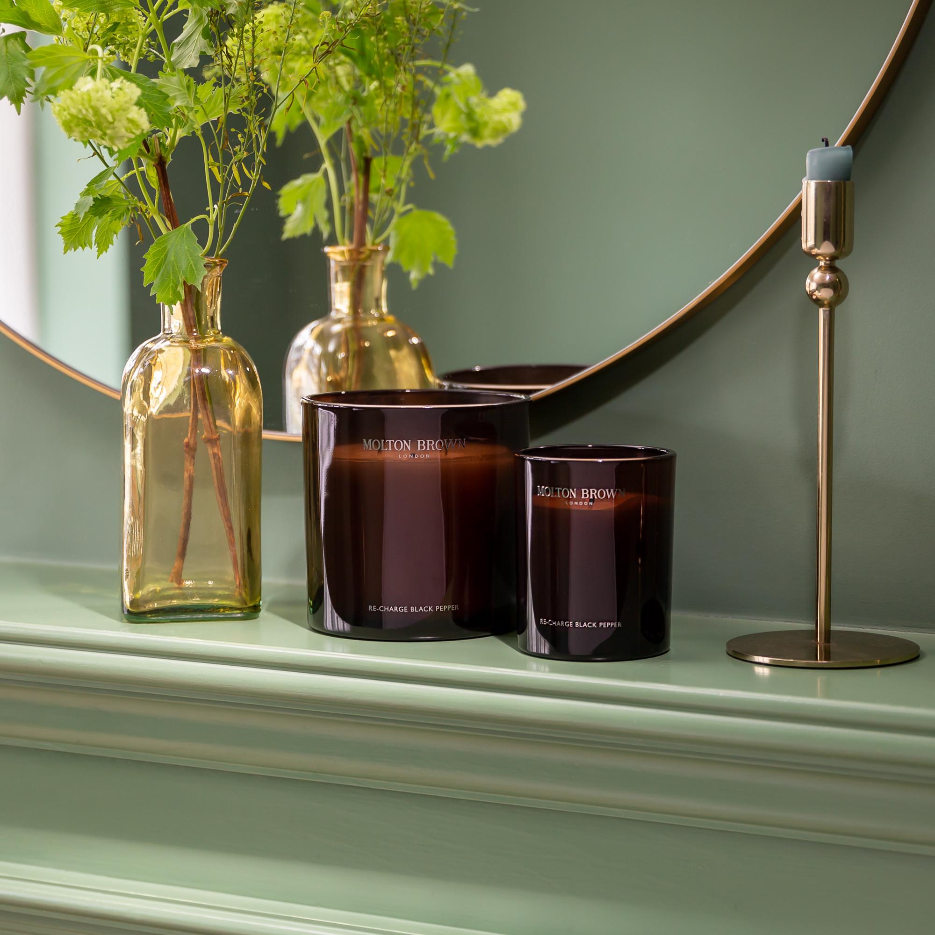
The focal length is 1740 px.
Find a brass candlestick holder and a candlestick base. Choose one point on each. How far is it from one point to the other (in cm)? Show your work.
Brass candlestick holder: pixel (824, 294), depth ≈ 87.3 cm
Candlestick base: pixel (828, 654), depth ≈ 87.1 cm
Gap in the image plane ≈ 18.1 cm
Depth gap = 87.3 − 87.1 = 0.2 cm
Straight-line distance = √(gap in the image plane² + depth gap²) = √(18.1² + 0.2²) = 18.1 cm
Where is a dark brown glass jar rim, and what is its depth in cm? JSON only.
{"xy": [414, 399], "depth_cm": 98.3}
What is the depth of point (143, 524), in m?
0.971
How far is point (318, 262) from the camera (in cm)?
105.6
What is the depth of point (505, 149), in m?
0.992
